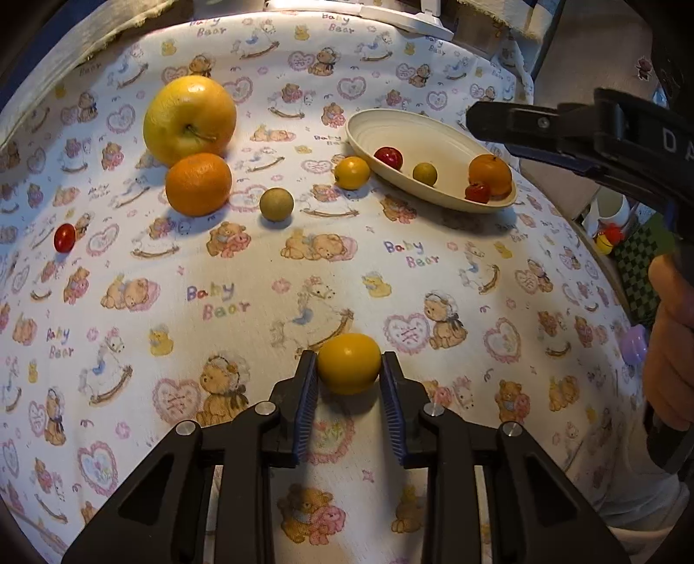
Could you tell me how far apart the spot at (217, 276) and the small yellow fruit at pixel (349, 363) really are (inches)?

3.8 in

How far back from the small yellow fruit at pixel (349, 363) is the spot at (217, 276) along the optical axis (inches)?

1.6 in

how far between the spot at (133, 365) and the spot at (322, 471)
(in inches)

4.5 in

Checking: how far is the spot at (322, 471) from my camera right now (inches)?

4.0 in

